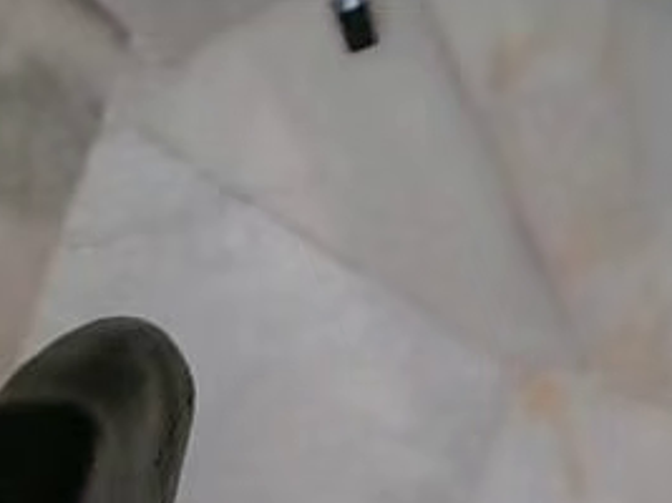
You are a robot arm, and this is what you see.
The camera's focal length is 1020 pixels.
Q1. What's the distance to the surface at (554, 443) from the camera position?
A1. 648 mm.

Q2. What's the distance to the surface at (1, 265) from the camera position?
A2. 699 mm.

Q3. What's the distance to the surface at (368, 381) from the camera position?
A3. 664 mm.

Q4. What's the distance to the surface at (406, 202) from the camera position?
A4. 689 mm.

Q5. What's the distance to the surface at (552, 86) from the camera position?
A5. 702 mm.

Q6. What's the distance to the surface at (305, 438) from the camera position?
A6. 657 mm.

